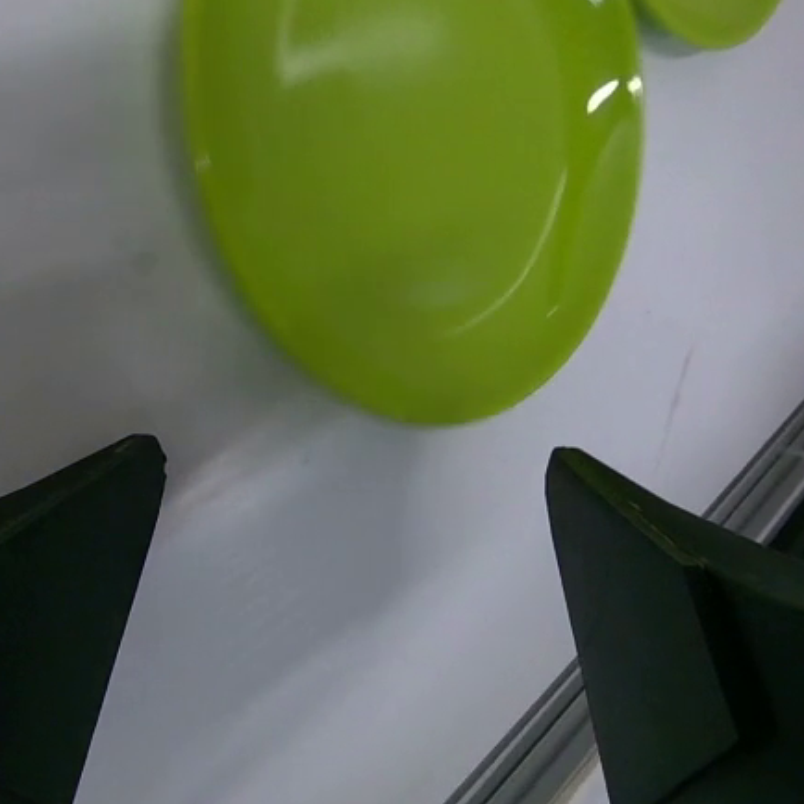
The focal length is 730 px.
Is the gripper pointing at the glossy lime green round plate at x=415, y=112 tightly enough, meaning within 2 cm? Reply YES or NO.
NO
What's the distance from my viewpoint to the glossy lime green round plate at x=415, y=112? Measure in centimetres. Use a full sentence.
The camera is separated from the glossy lime green round plate at x=415, y=112 by 18.3 cm.
